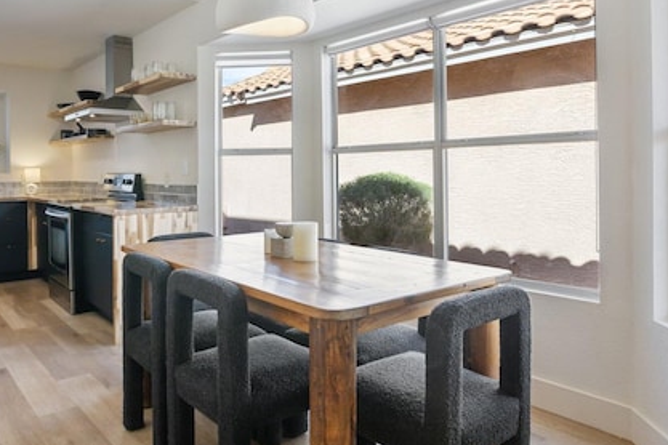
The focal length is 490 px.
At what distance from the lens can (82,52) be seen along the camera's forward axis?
16.0 ft

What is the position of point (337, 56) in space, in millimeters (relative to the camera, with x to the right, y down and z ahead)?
(17, -1249, 3638)

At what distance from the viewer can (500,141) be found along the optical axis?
2.79 metres

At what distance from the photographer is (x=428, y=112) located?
10.3ft

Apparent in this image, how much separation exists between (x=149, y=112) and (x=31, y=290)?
7.25 feet

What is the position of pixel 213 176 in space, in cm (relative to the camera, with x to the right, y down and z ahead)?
(-98, -37, 389)

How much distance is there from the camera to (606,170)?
2.41 metres

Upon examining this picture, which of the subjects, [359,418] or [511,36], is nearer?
[359,418]

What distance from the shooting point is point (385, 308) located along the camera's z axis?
1.49m

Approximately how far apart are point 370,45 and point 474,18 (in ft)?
2.60

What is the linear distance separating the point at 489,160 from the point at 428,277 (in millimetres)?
1341

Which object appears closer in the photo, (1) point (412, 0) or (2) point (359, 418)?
(2) point (359, 418)

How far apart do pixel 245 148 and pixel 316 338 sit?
8.96 ft

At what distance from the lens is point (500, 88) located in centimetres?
281

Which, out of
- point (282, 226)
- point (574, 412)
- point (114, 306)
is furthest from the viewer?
point (114, 306)

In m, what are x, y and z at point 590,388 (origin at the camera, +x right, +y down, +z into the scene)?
(1.20, 0.77, 2.53)

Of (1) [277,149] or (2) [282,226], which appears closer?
(2) [282,226]

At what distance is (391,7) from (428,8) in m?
0.22

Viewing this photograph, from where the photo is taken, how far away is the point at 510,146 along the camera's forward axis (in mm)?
2795

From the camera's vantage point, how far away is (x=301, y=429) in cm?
234

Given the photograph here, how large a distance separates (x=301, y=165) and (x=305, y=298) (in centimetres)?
236

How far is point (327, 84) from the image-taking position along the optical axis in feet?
12.0

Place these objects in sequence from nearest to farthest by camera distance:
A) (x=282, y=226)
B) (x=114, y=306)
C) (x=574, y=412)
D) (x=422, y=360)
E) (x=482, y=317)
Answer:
(x=482, y=317), (x=422, y=360), (x=282, y=226), (x=574, y=412), (x=114, y=306)
